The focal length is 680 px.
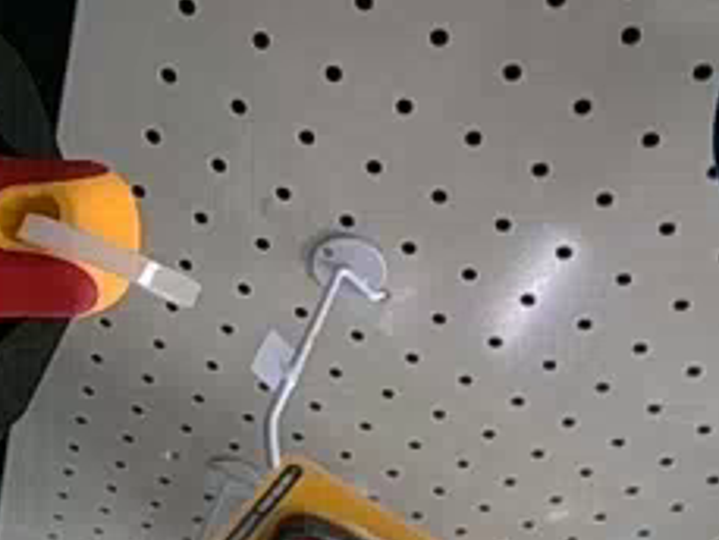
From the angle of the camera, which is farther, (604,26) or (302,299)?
(302,299)

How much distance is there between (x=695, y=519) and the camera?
1.279ft

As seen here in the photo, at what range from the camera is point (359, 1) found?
24.5 cm

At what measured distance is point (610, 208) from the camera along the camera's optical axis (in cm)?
27.7

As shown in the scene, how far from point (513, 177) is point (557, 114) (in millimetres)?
31

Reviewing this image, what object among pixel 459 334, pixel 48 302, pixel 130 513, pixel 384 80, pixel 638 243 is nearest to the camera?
pixel 48 302

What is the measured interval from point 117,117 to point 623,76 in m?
0.20

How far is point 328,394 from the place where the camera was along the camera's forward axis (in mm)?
370

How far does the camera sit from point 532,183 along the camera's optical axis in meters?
0.28

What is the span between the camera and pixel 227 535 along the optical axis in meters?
0.34

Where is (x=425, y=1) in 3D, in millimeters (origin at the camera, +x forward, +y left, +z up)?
(238, -24, 96)

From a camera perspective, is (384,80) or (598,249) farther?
(598,249)

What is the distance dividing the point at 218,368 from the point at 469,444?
144 mm

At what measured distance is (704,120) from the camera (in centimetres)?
24.9

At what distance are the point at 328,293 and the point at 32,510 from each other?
0.34m

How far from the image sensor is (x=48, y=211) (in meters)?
0.11

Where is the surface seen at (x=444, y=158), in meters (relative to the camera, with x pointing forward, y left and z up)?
(0.275, -0.034, 0.045)

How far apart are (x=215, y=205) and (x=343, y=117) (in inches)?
2.98

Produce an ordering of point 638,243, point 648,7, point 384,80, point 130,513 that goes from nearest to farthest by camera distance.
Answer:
point 648,7, point 384,80, point 638,243, point 130,513

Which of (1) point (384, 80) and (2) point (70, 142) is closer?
(1) point (384, 80)

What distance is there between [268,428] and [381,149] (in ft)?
0.39

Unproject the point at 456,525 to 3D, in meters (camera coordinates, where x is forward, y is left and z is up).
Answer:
(0.426, -0.060, -0.159)

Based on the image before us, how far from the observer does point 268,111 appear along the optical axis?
273 mm
